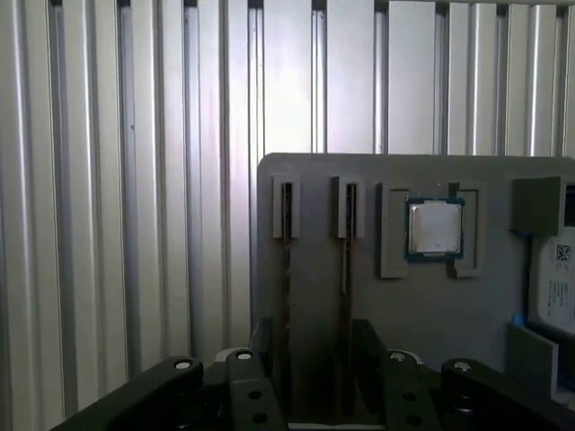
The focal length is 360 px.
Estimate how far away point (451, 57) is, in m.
0.223
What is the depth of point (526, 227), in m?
0.209
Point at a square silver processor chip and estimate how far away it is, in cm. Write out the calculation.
Pixel: (434, 235)
Edge pixels: (434, 200), (434, 255)
Apparent size = 255 - 200 = 55 px
Physical size ≈ 3.3 cm
Depth = focal length * physical size / apparent size = 360 * 3.3 / 55 = 21.6 cm
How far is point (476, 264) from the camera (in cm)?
21.2
